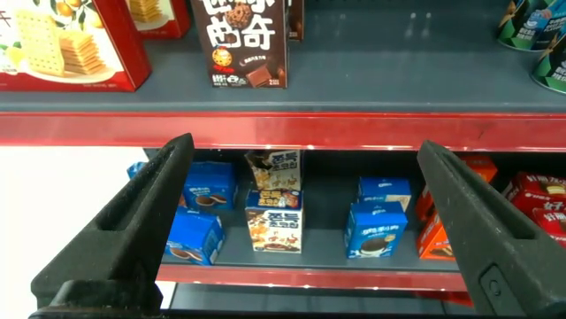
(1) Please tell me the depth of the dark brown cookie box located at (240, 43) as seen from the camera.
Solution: Approximately 0.300 m.
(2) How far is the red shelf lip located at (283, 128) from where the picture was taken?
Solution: Approximately 0.315 m.
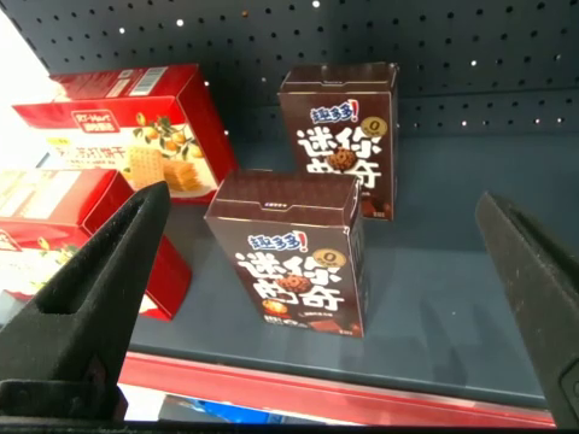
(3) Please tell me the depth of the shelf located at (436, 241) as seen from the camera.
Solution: Approximately 0.378 m.
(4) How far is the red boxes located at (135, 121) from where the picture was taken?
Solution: Approximately 0.374 m.
